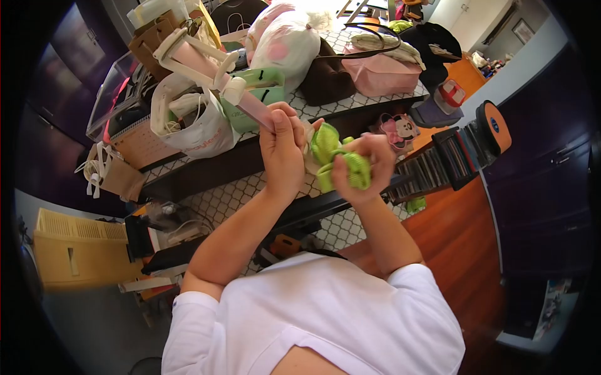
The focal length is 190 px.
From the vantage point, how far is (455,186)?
466 millimetres

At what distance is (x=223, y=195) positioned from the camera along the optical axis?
2.734 ft

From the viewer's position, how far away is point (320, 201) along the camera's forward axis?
1.436 ft

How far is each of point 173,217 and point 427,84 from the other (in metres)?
1.390

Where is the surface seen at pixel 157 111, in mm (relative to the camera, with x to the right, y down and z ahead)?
(-337, -153, 303)

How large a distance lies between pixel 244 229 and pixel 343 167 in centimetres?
15.7

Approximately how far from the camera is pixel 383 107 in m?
0.799

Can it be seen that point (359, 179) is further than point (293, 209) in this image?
No

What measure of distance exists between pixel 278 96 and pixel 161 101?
0.941 ft

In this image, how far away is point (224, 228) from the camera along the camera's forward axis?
25.5 cm

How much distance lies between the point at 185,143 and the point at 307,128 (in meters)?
0.285

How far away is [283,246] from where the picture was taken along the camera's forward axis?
0.588 meters

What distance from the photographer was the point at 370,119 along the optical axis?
81.2 cm

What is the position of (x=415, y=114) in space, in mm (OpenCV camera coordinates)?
(501, -313, 779)

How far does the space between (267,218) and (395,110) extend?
819mm

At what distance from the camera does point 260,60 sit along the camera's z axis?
396 millimetres

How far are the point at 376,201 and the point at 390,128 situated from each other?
0.528 meters

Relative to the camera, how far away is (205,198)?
0.814 m

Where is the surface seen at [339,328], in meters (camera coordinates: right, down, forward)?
(0.032, 0.165, 0.165)

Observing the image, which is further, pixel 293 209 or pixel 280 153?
pixel 293 209
